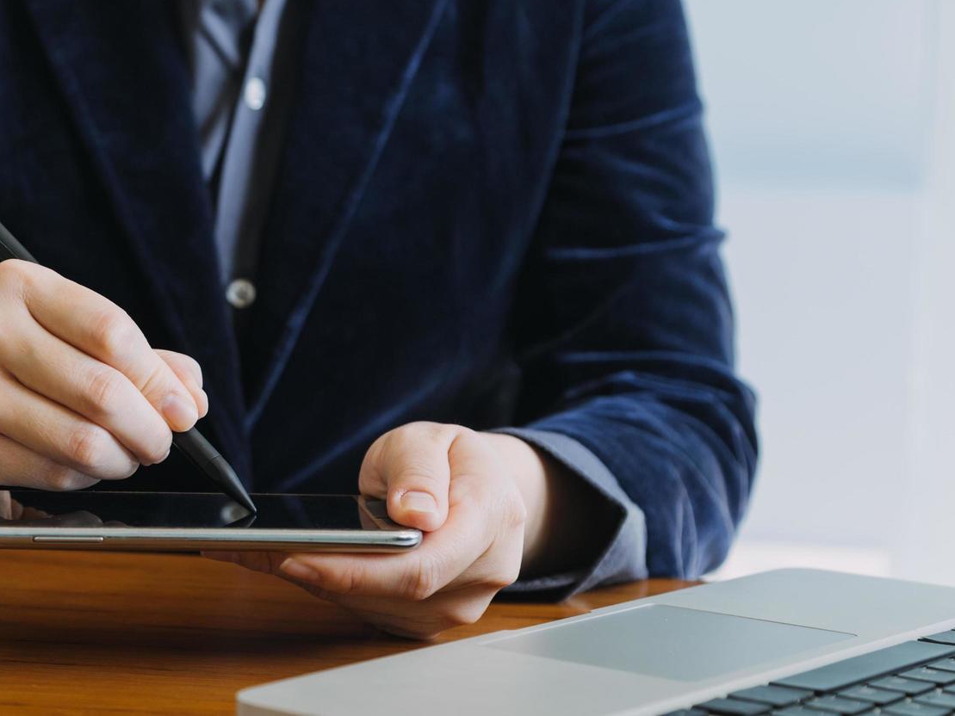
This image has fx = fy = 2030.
**Depth estimate for the black stylus pen at (19,252), please. No need to be exact. Reply in plain English.**
Close to 3 feet.

**The spot at (306,299) is less than 3 feet from camera, true? Return a boolean.**
False

**Which is the far one, the spot at (342,324) or the tablet screen at (182,511)? Reply in plain English.**
the spot at (342,324)

**Find the distance between the tablet at (178,521) and the camera. No need to be exact. Reply in plain English.**
Close to 3 feet.

**What's the distance from my viewpoint to the spot at (234,168)? No need to be exact. Reply in plain English.**
I'd say 4 feet.

